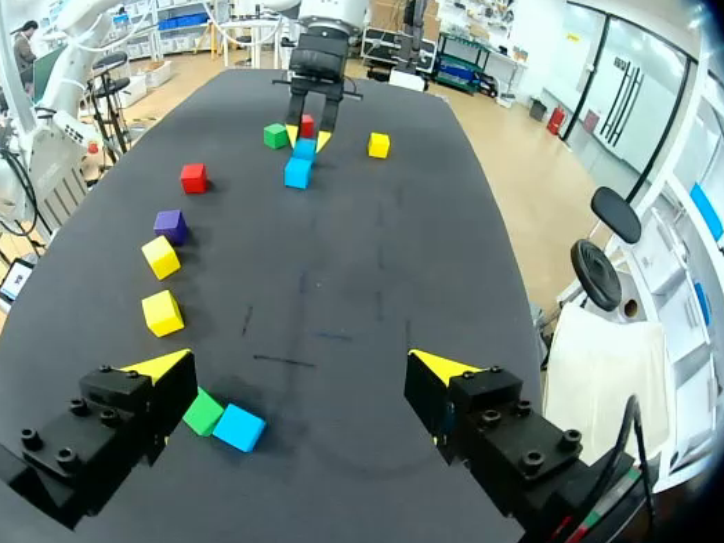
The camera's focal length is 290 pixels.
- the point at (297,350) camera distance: 26.4 centimeters.
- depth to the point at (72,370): 17.7 centimeters.
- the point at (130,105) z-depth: 181.6 centimeters.
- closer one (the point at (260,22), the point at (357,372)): The point at (357,372).
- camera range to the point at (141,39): 240.7 centimeters.
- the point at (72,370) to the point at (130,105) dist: 304.2 centimeters.
